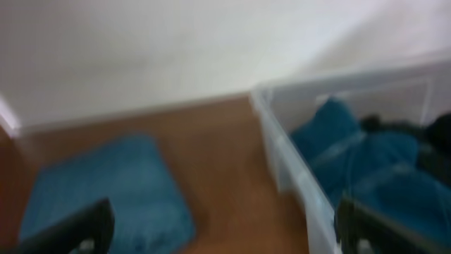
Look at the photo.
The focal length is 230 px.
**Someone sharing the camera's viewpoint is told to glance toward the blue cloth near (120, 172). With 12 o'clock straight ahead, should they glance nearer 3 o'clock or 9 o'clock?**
9 o'clock

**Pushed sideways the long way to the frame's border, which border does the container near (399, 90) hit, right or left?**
left

